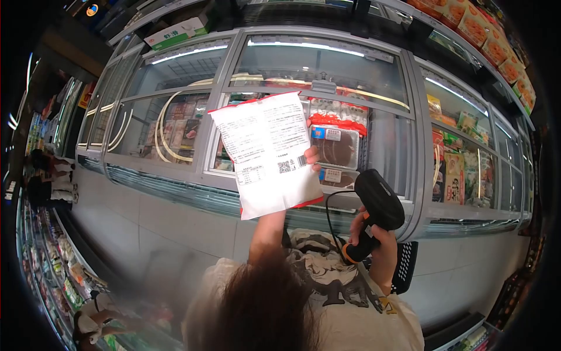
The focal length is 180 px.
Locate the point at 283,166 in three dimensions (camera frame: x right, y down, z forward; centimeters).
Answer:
(0.5, -1.6, 30.1)

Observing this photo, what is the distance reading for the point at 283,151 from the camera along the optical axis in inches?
11.58

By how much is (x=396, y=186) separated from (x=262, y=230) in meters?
0.483

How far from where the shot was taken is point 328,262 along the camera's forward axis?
32.5 centimetres

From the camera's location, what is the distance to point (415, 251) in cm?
75.5

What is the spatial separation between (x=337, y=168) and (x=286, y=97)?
1.678 ft

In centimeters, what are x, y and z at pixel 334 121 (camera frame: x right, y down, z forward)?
(27.1, -27.4, 85.2)

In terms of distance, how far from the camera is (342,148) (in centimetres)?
74.3

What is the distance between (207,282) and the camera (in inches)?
10.45

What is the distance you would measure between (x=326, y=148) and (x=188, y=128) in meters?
0.705

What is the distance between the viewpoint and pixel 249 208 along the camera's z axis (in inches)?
12.72

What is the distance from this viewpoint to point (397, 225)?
215mm

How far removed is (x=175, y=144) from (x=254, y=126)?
769mm

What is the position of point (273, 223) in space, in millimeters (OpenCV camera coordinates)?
(-15, 101, 374)

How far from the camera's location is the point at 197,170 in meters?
0.541

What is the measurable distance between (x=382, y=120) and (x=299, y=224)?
22.75 inches

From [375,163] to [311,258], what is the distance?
1.900 feet

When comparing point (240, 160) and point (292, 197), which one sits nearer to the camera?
point (240, 160)

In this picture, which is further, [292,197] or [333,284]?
[292,197]

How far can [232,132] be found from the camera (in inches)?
10.76
